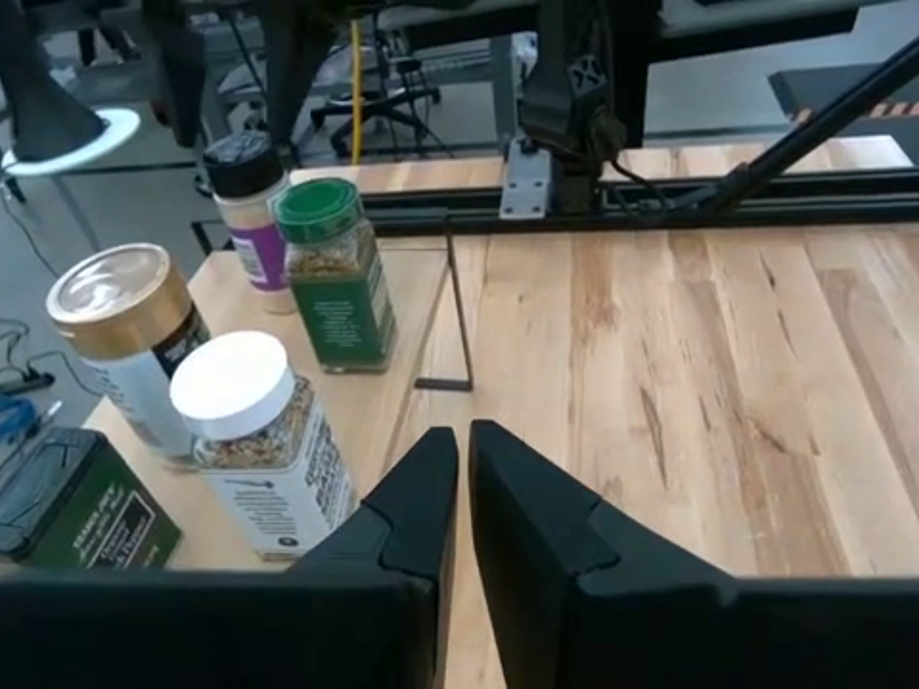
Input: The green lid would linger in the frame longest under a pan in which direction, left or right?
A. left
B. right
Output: A.
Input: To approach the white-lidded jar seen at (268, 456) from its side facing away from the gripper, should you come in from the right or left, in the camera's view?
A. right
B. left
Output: B.
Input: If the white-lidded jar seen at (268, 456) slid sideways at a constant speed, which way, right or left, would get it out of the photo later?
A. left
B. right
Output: B.
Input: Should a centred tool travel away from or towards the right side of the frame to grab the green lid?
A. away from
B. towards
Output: A.
